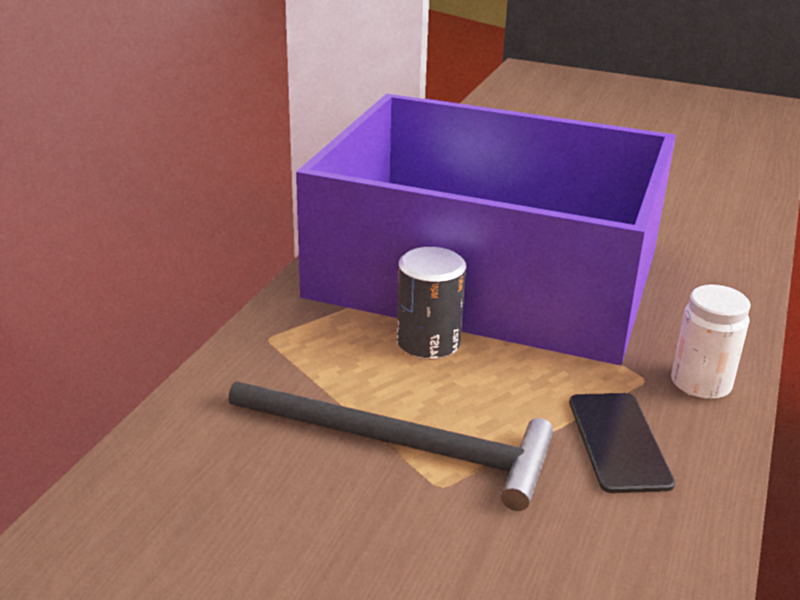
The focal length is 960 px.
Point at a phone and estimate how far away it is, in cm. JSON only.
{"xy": [620, 443], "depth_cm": 96.2}
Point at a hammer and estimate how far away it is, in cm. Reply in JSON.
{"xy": [414, 436], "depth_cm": 94.4}
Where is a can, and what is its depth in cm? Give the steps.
Pixel: (430, 302)
Edges: (427, 359), (433, 247)
Size in pixels = sqrt((433 - 427)^2 + (359 - 247)^2) = 112 px
Actual size: about 12.6 cm
Depth = focal length * actual size / size in pixels = 960 * 12.6 / 112 = 108.0 cm
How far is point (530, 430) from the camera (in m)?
0.950
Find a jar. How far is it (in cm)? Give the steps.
Pixel: (710, 341)
Edges: (696, 397), (723, 286)
Size in pixels = sqrt((723 - 696)^2 + (397 - 286)^2) = 114 px
Actual size: about 12.2 cm
Depth = focal length * actual size / size in pixels = 960 * 12.2 / 114 = 102.7 cm
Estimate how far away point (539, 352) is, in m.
1.113
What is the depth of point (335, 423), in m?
0.967
